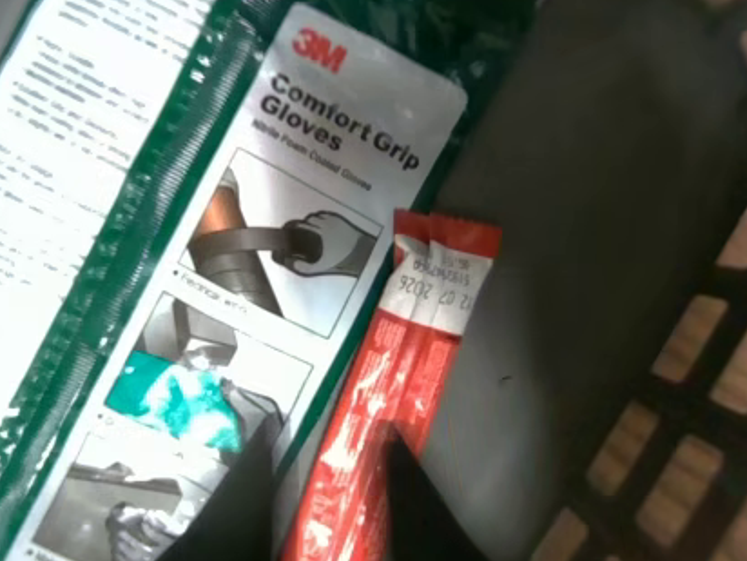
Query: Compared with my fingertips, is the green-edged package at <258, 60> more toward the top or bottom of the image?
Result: top
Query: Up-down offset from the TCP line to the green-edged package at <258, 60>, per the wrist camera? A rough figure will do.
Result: 4 centimetres up
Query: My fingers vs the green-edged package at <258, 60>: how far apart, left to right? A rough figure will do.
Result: 2 centimetres left
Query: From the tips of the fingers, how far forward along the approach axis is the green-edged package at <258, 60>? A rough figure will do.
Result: 11 centimetres
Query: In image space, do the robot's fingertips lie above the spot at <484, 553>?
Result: yes
